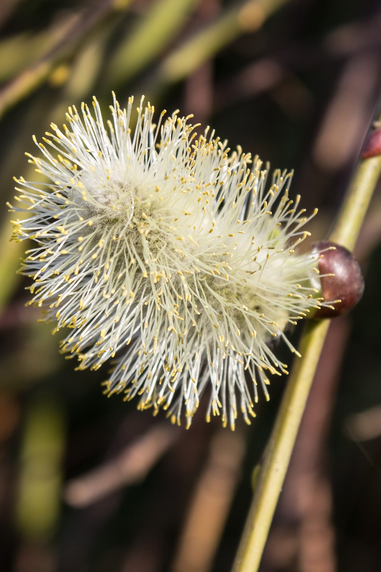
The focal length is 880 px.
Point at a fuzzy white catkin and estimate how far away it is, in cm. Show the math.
Location: (165, 258)
Opposite edges: (55, 126), (268, 396)
Span in the image = sqrt((268 - 55)**2 + (396 - 126)**2) = 344 px
True span ~ 2.8 cm
Distance from the camera = focal length * true span / span in the image = 880 * 2.8 / 344 = 7.2 cm
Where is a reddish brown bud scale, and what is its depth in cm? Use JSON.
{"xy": [340, 280], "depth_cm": 7.2}
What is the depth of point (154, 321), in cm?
7.2
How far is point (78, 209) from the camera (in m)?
0.070
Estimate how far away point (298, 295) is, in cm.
7.2
